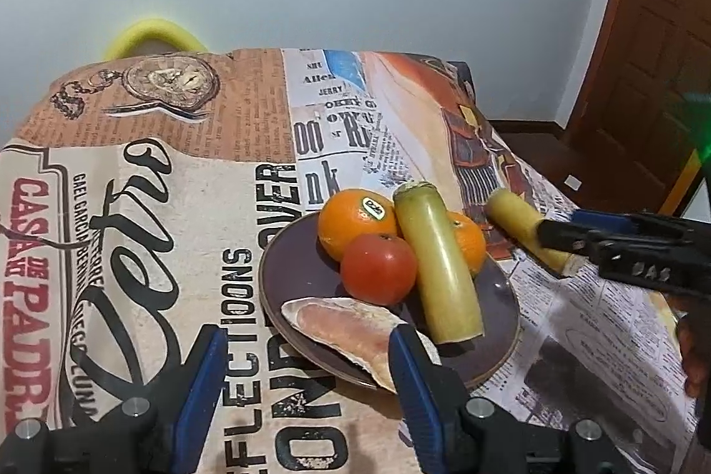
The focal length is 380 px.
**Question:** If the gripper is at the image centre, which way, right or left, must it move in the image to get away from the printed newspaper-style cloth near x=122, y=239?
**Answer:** right

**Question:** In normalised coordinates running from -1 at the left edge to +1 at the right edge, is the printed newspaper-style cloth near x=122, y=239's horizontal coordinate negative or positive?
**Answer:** negative

